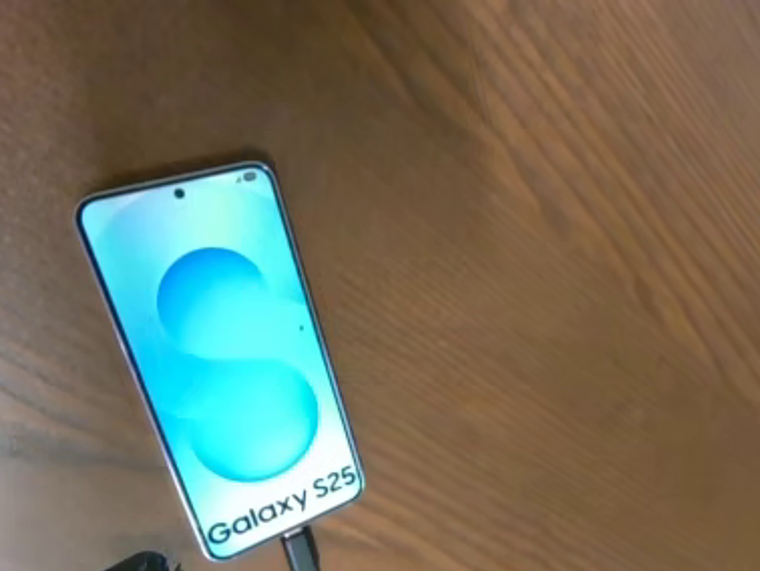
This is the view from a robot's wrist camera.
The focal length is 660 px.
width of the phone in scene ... 7.0 cm
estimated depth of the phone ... 23.4 cm
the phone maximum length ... 14.4 cm
